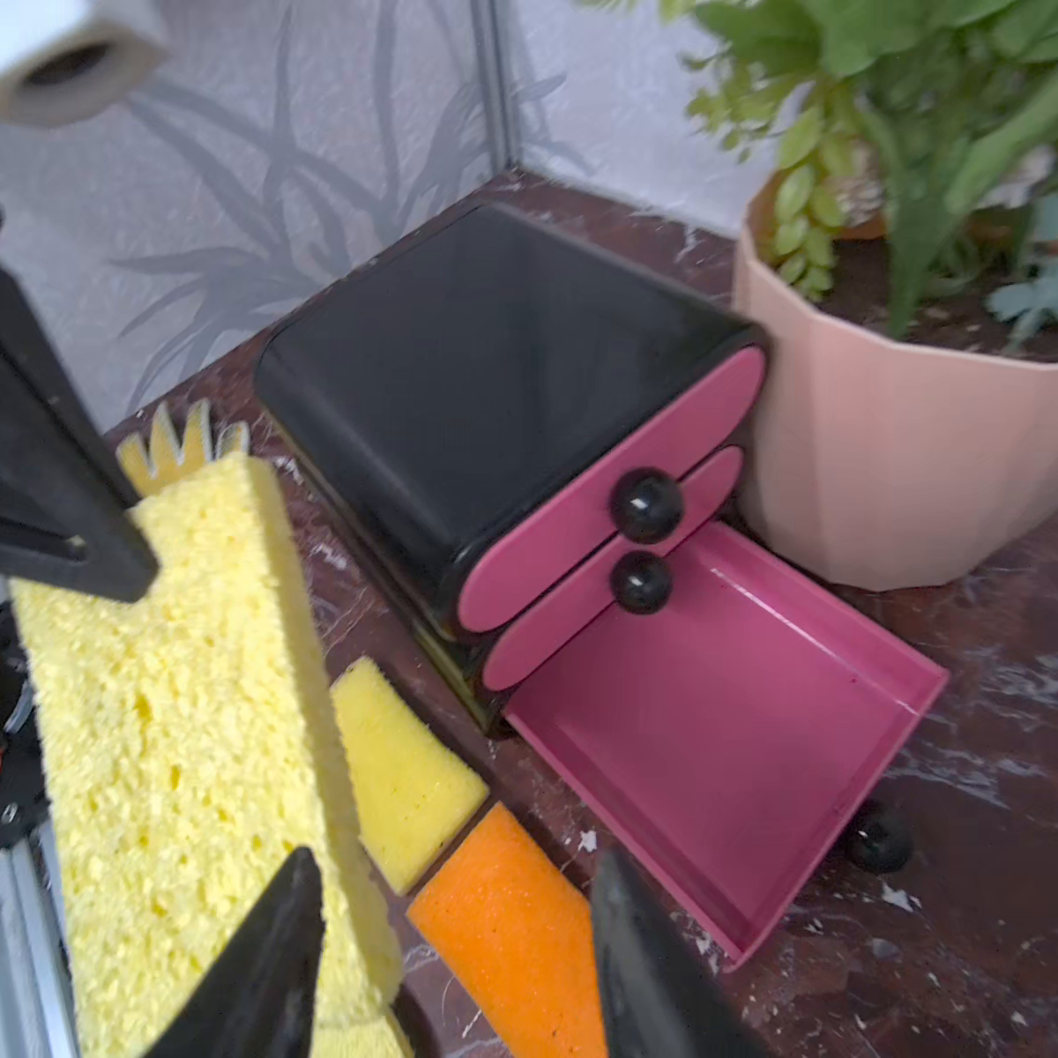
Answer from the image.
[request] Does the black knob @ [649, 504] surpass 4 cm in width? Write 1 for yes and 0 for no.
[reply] 0
